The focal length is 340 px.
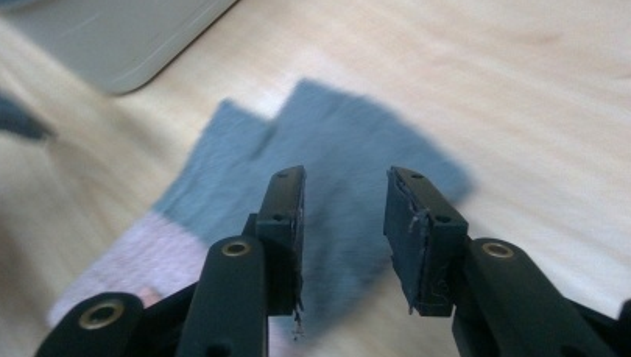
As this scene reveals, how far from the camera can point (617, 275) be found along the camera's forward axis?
5.35 inches

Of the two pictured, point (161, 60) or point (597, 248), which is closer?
point (597, 248)

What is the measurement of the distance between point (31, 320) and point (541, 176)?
0.833ft

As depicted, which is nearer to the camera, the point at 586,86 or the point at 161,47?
the point at 586,86

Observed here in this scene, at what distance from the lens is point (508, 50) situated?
188mm

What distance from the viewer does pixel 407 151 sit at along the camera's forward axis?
163 millimetres

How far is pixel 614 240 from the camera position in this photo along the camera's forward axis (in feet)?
0.463

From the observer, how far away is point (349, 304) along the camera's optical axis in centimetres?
14.5

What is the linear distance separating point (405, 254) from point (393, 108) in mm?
118

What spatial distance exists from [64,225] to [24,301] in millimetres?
40

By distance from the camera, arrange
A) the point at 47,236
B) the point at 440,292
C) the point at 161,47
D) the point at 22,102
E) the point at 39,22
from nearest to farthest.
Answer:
the point at 440,292 < the point at 39,22 < the point at 47,236 < the point at 161,47 < the point at 22,102

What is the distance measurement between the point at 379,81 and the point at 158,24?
0.432 feet

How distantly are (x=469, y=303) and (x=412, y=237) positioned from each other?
0.059 ft

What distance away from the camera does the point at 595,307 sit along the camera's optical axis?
13.2 cm

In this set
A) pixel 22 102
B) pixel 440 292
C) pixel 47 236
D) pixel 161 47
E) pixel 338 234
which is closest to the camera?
pixel 440 292

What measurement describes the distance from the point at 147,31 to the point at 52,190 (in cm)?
10.7

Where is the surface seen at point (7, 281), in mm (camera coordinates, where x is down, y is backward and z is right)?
(54, -174, -161)

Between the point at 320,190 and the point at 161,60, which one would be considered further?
the point at 161,60

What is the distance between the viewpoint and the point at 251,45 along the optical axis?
21.6cm

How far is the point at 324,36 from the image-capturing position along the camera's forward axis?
211mm

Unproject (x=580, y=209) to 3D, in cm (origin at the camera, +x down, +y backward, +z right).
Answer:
(1.4, -14.8, 11.6)

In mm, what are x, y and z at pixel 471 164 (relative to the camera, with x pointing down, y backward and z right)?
(-7, -164, 75)

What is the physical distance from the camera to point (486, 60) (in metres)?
0.187
